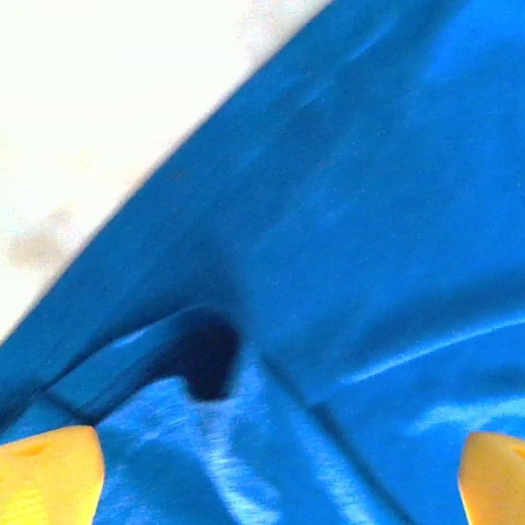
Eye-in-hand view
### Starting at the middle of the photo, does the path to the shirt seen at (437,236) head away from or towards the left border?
away from

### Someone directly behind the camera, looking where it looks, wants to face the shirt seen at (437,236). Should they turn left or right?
right

